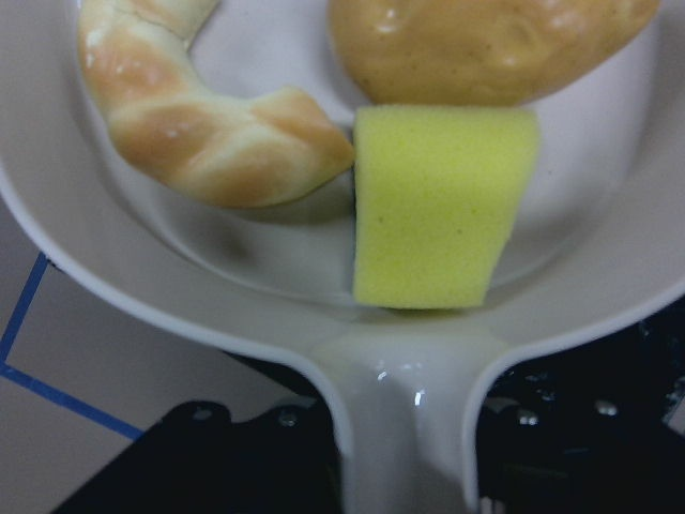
Q1. is the tan croissant at pixel <202, 129> closer than 0.08 metres to the camera
A1. no

Q2. How much distance separates the camera from the yellow sponge wedge at pixel <439, 202>? Answer in m.
A2. The yellow sponge wedge at pixel <439, 202> sits about 0.142 metres away.

Q3. I want the depth gap: how far behind the beige dustpan at pixel <161, 290> is the spot at pixel <115, 170>? Answer in m.
A3. It's 0.026 metres farther away.

Q4. Is it the spot at pixel <177, 466> or the spot at pixel <60, 366> that's closer to the camera?
A4. The spot at pixel <177, 466> is closer.

Q5. How far apart are the yellow sponge wedge at pixel <439, 202> and the spot at pixel <115, 170> in real space, point to point? Answer in m.
A5. It's about 0.106 metres.

Q6. Distance, the tan croissant at pixel <202, 129> to the beige dustpan at pixel <161, 290>? Answer in m.
A6. Straight line: 0.047 metres.

Q7. Which one's further back, the spot at pixel <336, 95> or the spot at pixel <140, 335>?
A7. The spot at pixel <140, 335>.

